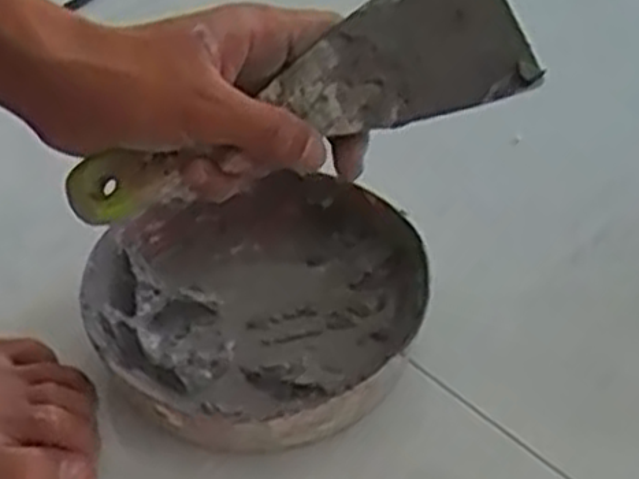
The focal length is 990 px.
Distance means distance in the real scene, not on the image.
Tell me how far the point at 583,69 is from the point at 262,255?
0.569m

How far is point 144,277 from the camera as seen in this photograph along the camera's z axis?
1.747 feet

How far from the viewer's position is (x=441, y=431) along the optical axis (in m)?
0.475

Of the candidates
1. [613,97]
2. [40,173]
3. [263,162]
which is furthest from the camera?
[613,97]

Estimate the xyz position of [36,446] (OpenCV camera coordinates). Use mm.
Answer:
(-128, 94, 441)

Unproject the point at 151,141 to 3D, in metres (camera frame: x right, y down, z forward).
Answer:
(-0.067, -0.039, 0.390)

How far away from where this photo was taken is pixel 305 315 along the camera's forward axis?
51.8cm

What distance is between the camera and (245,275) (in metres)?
0.550

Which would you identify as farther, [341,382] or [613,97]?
[613,97]

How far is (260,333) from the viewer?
511mm

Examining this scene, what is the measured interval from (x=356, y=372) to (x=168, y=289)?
11.5 cm

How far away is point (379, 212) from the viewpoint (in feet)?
1.748

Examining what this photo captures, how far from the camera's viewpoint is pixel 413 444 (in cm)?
47.0

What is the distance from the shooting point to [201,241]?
1.873 ft

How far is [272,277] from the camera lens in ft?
1.791

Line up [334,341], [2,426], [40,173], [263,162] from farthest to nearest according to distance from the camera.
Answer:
[40,173]
[334,341]
[2,426]
[263,162]

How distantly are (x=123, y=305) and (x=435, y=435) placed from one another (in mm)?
175

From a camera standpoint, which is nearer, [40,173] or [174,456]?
[174,456]

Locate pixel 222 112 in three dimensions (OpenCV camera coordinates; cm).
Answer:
(-3.8, -4.9, 38.4)

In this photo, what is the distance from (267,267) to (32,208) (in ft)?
0.564

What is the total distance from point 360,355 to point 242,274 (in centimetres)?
9.3

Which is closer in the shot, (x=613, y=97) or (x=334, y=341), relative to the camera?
(x=334, y=341)

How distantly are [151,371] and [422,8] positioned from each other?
8.54 inches
